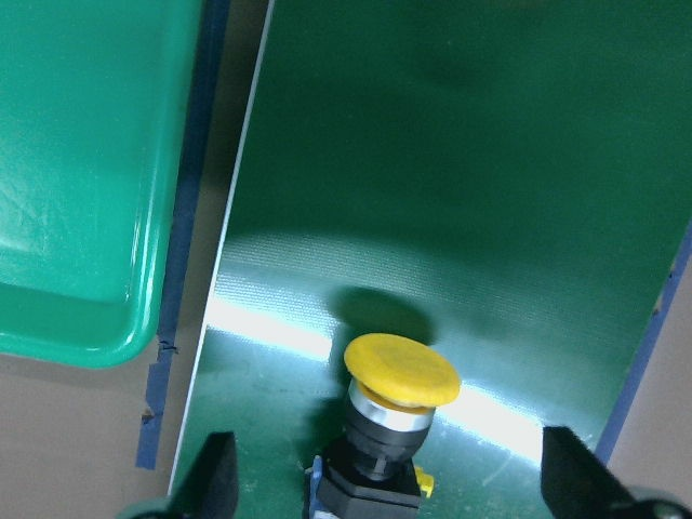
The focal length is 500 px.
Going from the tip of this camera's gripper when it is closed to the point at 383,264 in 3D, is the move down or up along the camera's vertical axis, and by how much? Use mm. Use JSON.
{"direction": "up", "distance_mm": 57}

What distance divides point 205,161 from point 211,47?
4.8 cm

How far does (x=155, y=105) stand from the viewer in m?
0.194

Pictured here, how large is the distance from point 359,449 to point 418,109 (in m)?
0.114

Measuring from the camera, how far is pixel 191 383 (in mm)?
177

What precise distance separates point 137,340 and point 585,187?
0.187m

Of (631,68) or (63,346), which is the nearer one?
(631,68)

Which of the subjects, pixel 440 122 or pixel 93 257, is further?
pixel 93 257

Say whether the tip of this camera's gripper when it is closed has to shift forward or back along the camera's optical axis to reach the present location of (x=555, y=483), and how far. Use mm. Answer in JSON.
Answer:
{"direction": "back", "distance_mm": 23}

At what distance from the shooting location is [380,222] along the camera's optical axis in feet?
0.540

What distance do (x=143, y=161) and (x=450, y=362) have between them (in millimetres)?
155

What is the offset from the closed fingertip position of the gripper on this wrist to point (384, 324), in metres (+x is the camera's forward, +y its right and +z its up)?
(0.014, 0.000, 0.036)

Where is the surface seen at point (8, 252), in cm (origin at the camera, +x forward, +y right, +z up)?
(22.6, -15.7, 0.2)

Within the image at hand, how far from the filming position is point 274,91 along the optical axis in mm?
154

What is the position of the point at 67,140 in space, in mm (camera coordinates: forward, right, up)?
(215, -123, 50)

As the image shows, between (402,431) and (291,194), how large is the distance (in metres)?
0.086

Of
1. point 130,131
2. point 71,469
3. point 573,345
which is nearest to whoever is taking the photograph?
point 573,345

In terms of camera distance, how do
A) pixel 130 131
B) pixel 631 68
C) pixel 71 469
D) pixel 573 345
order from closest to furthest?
pixel 631 68
pixel 573 345
pixel 130 131
pixel 71 469

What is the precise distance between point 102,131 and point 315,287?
0.124m

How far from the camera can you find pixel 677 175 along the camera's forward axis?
16.3 cm

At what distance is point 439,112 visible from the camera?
157 mm

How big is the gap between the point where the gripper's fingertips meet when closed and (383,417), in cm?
0.8

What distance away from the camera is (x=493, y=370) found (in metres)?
0.178

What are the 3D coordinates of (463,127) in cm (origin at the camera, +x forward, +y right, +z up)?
(15.8, 3.5, 4.1)

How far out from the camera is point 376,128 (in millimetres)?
158

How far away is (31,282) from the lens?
0.756ft
